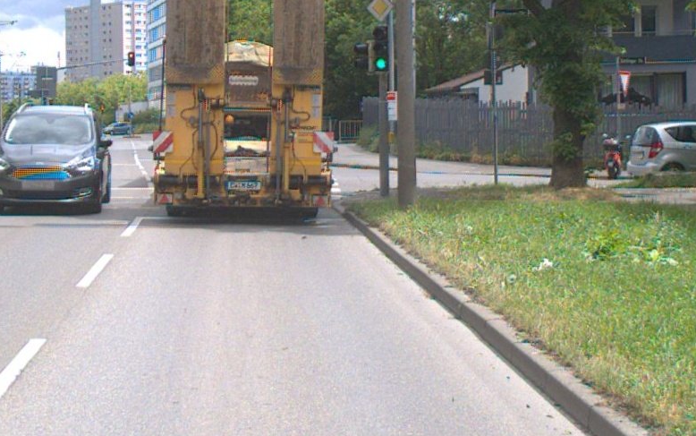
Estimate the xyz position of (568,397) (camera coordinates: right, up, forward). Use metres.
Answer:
(1.21, -0.94, 8.16)

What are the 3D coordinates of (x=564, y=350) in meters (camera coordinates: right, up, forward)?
(1.29, -0.75, 8.87)

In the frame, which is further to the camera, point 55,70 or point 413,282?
point 55,70

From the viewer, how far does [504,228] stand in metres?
16.1

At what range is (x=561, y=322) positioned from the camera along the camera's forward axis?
31.8 ft

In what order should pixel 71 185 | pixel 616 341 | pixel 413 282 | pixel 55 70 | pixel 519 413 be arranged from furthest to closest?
pixel 55 70, pixel 71 185, pixel 413 282, pixel 616 341, pixel 519 413

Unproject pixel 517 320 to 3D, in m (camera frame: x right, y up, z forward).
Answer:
(1.18, -0.68, 10.24)

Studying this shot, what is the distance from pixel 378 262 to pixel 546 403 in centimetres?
747

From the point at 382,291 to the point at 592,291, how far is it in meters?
2.71

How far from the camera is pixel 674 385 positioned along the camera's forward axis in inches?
287

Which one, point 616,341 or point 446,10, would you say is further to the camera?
point 446,10

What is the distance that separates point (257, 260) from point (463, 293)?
4.15 metres

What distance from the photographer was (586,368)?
8368mm

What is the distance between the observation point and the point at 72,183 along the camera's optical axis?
73.7 ft

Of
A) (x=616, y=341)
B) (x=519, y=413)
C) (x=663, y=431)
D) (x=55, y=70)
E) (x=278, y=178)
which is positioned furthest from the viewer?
(x=55, y=70)

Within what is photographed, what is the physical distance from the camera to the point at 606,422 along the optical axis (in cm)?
738

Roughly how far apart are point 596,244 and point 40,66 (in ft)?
203

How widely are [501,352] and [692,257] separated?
10.8ft

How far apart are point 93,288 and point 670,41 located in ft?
150

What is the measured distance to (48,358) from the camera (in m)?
9.19

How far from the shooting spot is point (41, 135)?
24.7 metres

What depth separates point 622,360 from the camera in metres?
8.18

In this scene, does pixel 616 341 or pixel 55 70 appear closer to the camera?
pixel 616 341
